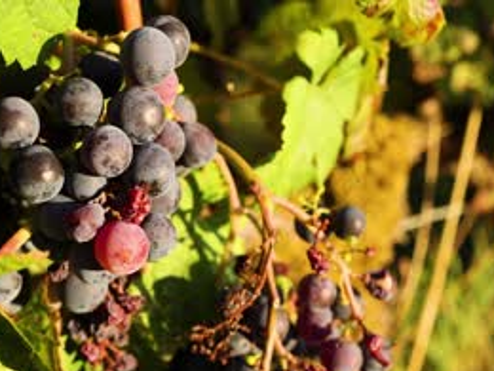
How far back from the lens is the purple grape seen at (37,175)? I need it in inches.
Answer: It's 13.3 inches away.
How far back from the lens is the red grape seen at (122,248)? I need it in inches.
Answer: It's 13.1 inches away.
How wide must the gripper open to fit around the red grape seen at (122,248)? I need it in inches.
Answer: Approximately 0.5 inches.
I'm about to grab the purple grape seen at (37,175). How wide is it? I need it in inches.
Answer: The purple grape seen at (37,175): about 0.5 inches.
